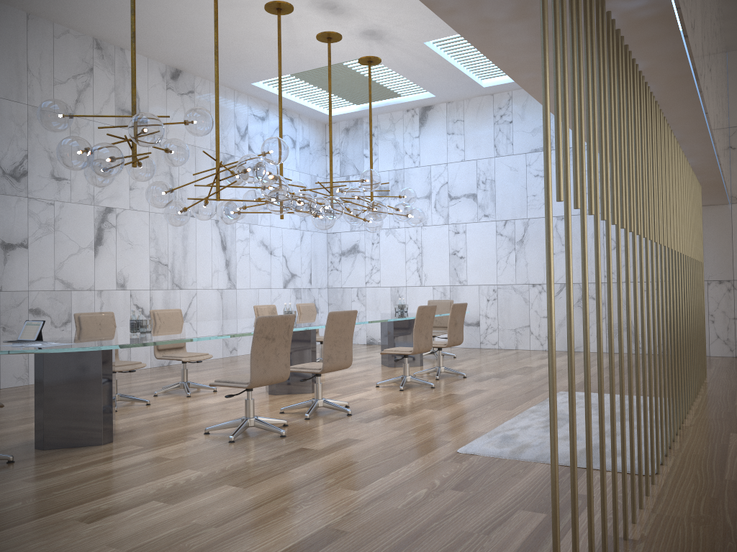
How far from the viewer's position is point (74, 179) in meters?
9.12

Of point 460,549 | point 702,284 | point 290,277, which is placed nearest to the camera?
point 460,549

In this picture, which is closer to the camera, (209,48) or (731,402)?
(731,402)

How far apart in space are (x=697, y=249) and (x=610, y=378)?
535 cm

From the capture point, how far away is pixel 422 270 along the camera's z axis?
1326cm

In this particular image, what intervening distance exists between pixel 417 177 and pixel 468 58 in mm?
3036

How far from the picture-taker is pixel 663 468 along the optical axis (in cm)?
413

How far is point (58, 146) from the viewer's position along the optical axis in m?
5.15

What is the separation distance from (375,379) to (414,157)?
20.7ft

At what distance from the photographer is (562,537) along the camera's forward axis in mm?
3019

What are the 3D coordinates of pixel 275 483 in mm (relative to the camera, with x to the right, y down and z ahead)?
(-576, 1283, 3945)

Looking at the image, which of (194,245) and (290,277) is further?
(290,277)

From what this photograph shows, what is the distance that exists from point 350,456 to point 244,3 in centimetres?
641

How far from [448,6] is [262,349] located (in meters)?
3.11

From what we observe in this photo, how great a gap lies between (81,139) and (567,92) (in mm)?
4303

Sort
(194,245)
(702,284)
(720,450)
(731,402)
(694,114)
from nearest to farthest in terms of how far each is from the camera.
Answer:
(720,450) → (694,114) → (731,402) → (702,284) → (194,245)

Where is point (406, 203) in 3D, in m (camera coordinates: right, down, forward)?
(0.52, -1.00, 8.87)

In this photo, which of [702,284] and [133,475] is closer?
[133,475]

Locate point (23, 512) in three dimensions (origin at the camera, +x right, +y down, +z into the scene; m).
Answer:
(-1.88, 1.29, 3.48)

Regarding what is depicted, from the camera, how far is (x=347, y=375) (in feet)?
29.2

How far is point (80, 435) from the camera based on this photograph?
4.97 meters

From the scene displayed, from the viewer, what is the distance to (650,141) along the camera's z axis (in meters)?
4.04

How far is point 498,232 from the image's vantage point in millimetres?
12436
